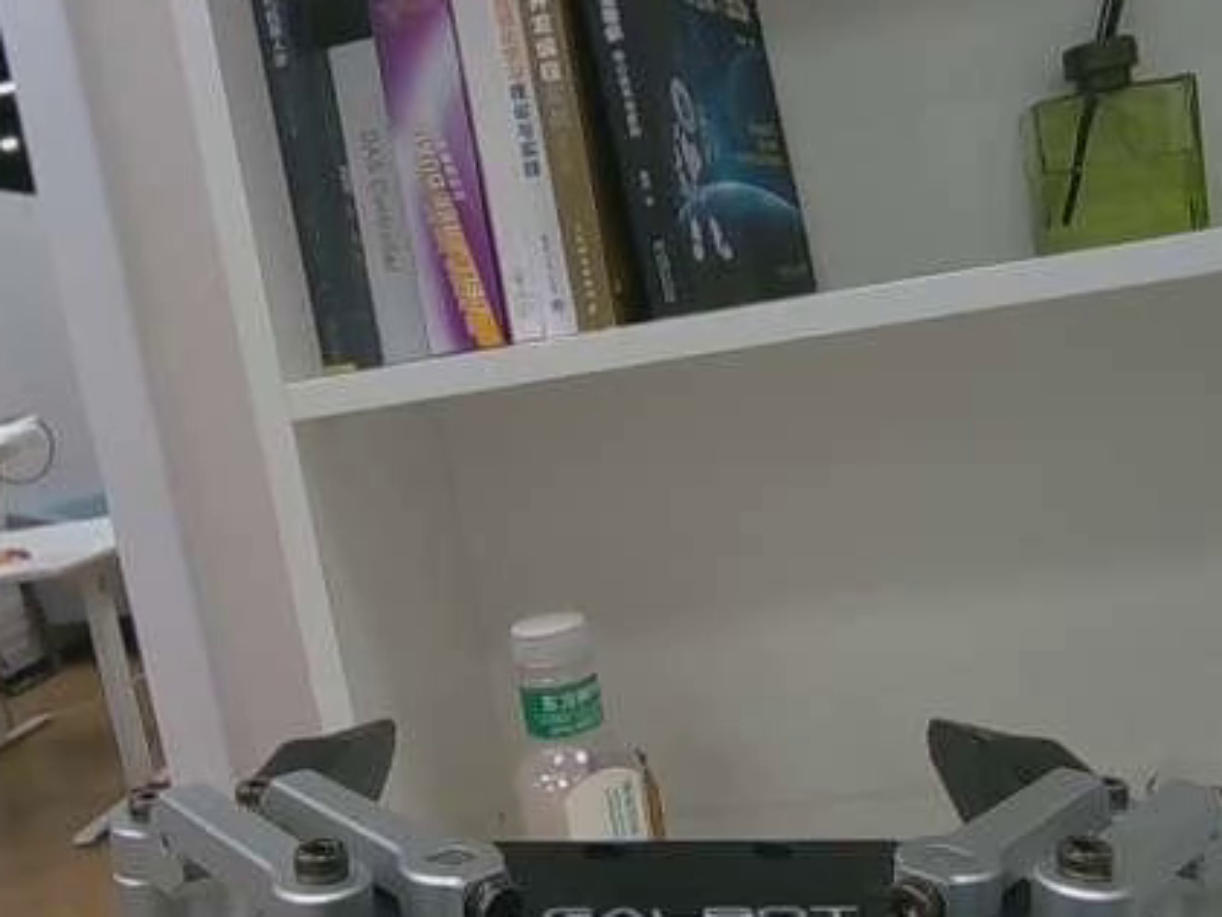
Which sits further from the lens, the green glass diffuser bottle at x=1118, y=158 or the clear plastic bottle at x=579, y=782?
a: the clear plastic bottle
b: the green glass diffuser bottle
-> b
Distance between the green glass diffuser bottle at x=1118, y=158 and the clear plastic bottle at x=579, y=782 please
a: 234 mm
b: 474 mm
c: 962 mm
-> b
